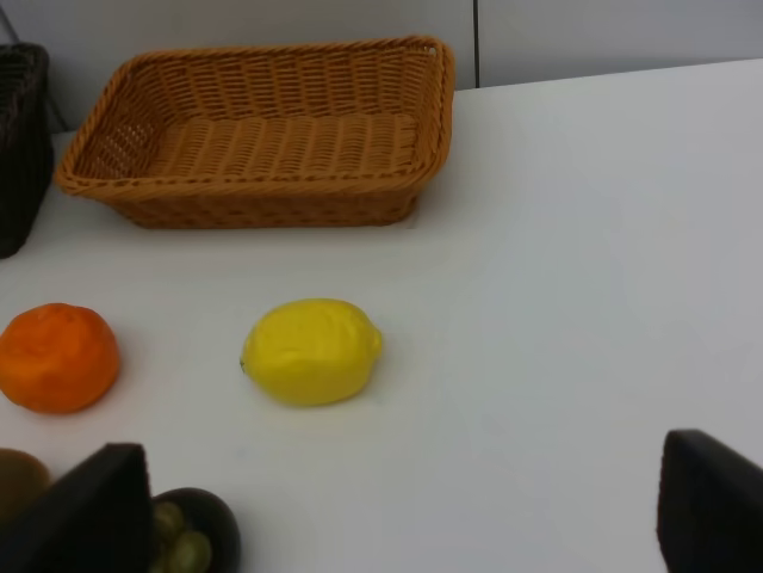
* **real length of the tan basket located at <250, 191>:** 29.4 cm
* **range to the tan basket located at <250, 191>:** 49.9 cm
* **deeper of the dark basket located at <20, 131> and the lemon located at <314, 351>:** the dark basket
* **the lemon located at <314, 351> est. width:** 8.5 cm
